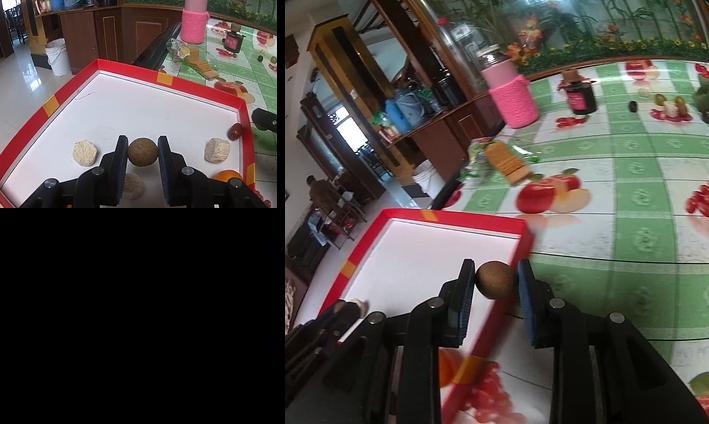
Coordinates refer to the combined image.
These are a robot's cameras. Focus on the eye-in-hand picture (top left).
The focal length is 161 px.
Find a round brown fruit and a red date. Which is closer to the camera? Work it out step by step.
Round brown fruit: at (143, 151), depth ≈ 10.7 cm
Red date: at (234, 131), depth ≈ 18.5 cm
Comparison: 10.7 < 18.5
Answer: round brown fruit
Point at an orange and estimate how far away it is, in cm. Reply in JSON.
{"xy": [227, 175], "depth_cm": 12.8}
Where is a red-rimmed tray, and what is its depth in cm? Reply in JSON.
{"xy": [170, 78], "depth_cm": 24.7}
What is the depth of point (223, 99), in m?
0.23
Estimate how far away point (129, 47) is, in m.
1.47
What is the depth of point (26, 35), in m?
2.93
